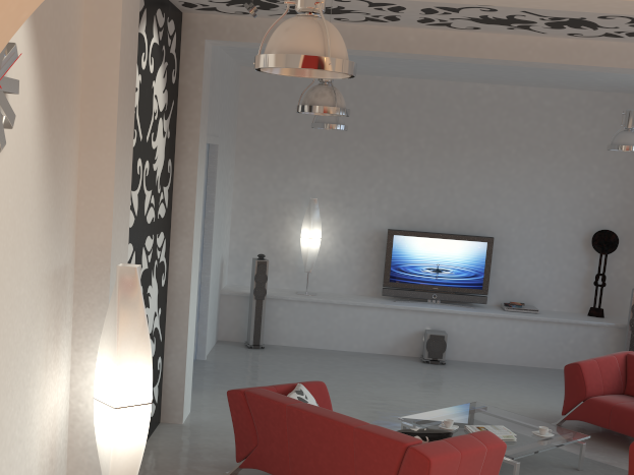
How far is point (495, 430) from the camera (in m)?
7.303
